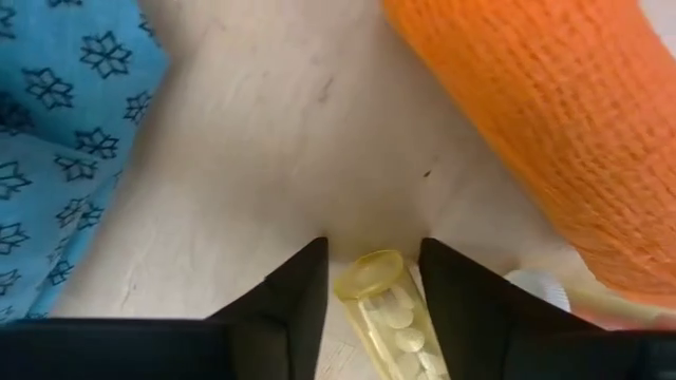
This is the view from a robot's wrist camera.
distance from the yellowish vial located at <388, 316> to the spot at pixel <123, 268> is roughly 7.9 centimeters
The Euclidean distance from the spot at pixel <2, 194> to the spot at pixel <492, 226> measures 10.6 centimeters.
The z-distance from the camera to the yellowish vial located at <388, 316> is 9.9 centimeters.
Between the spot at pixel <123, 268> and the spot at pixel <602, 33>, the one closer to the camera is the spot at pixel <602, 33>.
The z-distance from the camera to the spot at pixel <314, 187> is 9.1 centimeters.
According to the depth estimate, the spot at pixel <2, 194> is 6.0 centimeters from the camera.
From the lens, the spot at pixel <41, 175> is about 6.4 centimeters away.
